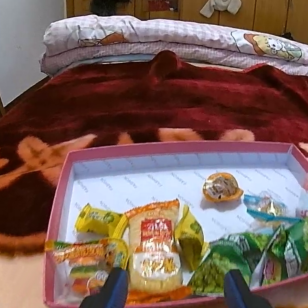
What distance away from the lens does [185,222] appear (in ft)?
0.610

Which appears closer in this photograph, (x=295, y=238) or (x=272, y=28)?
(x=295, y=238)

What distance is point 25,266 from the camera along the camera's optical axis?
0.613ft

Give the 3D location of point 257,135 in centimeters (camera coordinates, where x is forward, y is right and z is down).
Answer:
(37.1, 16.2, -3.6)

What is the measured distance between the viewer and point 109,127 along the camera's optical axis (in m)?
0.379

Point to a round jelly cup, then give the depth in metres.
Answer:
[222,187], 0.237 metres

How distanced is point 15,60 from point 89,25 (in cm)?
143.9

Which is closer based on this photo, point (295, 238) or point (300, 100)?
point (295, 238)

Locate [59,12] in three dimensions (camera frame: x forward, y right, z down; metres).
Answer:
(2.658, -1.212, -1.892)

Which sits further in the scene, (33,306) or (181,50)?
(181,50)

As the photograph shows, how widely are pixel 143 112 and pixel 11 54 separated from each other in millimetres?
2064

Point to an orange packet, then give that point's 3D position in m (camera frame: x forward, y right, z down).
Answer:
(154, 254), at (0.171, 0.000, 0.073)

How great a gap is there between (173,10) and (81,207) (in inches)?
114.24

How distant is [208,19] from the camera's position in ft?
7.861

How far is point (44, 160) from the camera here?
0.316 metres

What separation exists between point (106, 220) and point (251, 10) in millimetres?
2888

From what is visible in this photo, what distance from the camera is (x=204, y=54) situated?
3.072ft

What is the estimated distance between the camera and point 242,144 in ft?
0.941

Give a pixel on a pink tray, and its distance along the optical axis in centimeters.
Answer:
(144, 147), 27.6 centimeters

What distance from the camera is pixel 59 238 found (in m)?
0.193
